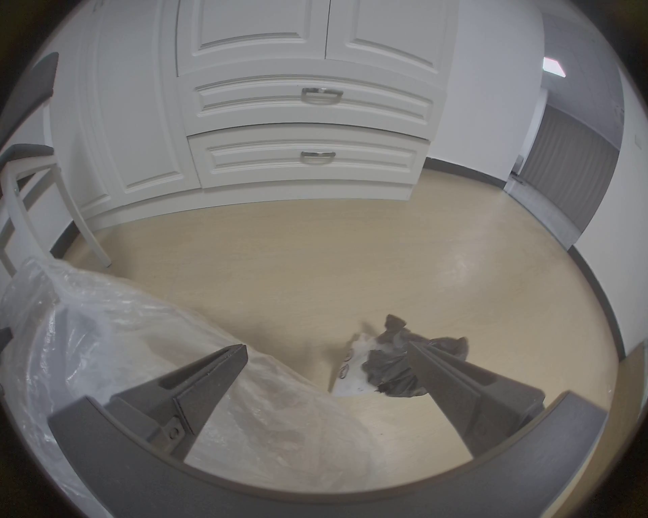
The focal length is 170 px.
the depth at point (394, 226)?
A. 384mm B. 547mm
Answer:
B.
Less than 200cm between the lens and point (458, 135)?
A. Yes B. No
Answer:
A.
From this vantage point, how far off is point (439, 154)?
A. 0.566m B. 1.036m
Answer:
B.
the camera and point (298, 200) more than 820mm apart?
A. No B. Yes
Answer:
A.
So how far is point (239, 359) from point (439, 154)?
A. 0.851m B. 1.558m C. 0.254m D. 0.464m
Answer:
B.
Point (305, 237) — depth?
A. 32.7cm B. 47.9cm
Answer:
B.
